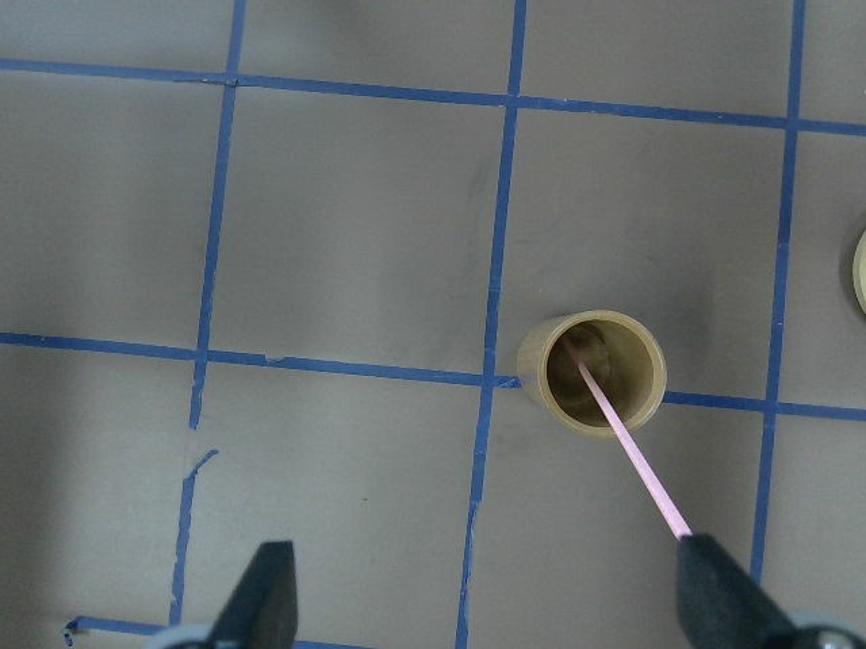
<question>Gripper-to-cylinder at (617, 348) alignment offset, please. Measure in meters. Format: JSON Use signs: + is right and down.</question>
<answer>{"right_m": 0.127, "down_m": -0.010}</answer>
